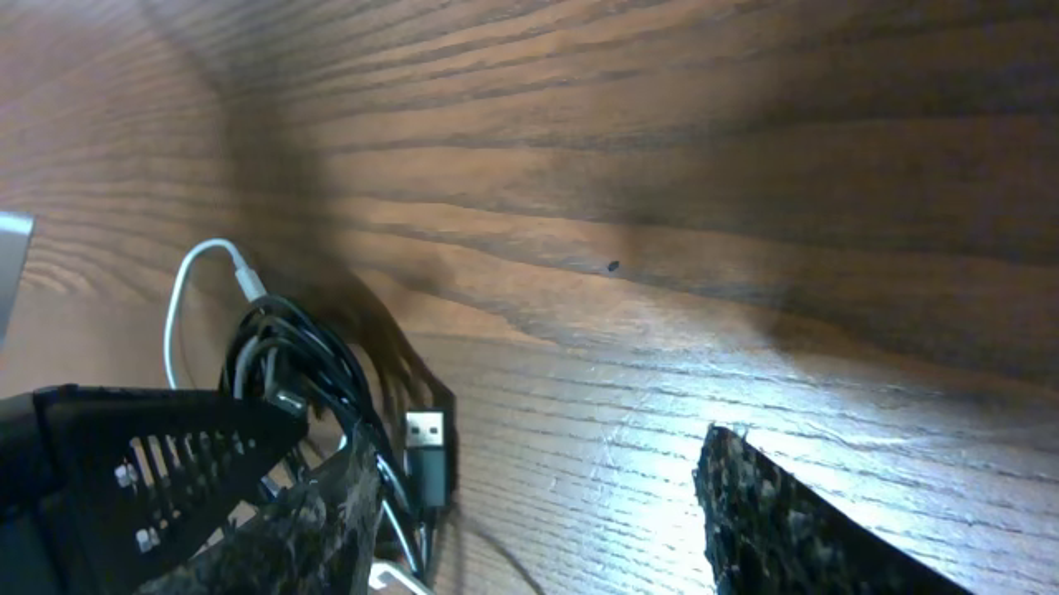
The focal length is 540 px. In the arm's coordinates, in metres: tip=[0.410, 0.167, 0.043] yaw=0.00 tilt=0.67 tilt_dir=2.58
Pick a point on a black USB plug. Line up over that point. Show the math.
Black USB plug: pixel (427, 447)
Where the gripper would land: (640, 415)
Gap right in the image ≈ -0.070 m
Gap up in the image ≈ -0.022 m
Image right, in the arm's axes = (cos(yaw), sin(yaw)) = (cos(0.00), sin(0.00)) = (1.000, 0.000)
Image up, in the arm's axes = (-sin(yaw), cos(yaw)) = (0.000, 1.000)
Move = gap right · image right + gap up · image up = -0.070 · (1.000, 0.000) + (-0.022) · (0.000, 1.000) = (-0.070, -0.022) m
New position = tip + move = (0.410, 0.167) + (-0.070, -0.022) = (0.340, 0.145) m
Distance to move = √((-0.070)² + (-0.022)²) = 0.073 m
Lined up to begin with (within 0.02 m)? 0.073 ≥ 0.02, so no
